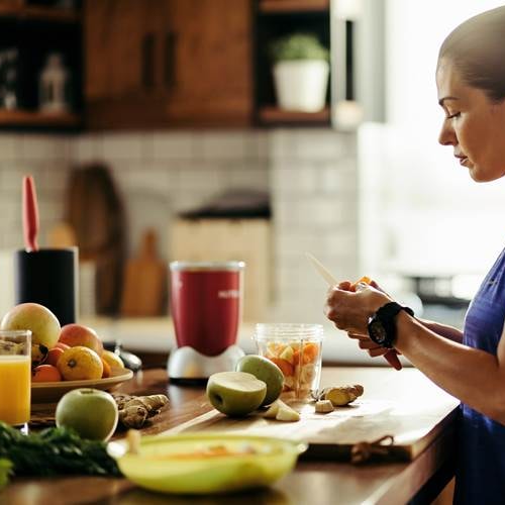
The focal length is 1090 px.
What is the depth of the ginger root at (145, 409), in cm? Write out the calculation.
Endpoints: (116, 402), (169, 401)
Actual span ≈ 8.7 cm
Span in the image = √((169 − 116)² + (402 − 401)²) = 53 px
Distance = focal length × actual span / span in the image = 1090 × 8.7 / 53 = 178.9 cm
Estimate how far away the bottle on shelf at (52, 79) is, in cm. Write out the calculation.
Endpoints: (54, 52), (54, 114)
Actual span ≈ 26.1 cm
Span in the image = 114 − 52 = 62 px
Distance = focal length × actual span / span in the image = 1090 × 26.1 / 62 = 458.9 cm
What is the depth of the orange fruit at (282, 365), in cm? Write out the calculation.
Endpoints: (276, 357), (293, 376)
Actual span ≈ 5.0 cm
Span in the image = √((293 − 276)² + (376 − 357)²) = 25 px
Distance = focal length × actual span / span in the image = 1090 × 5.0 / 25 = 218.0 cm
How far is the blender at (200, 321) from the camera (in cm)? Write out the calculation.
Endpoints: (206, 262), (204, 382)
Actual span ≈ 26.3 cm
Span in the image = √((206 − 204)² + (382 − 262)²) = 120 px
Distance = focal length × actual span / span in the image = 1090 × 26.3 / 120 = 238.9 cm
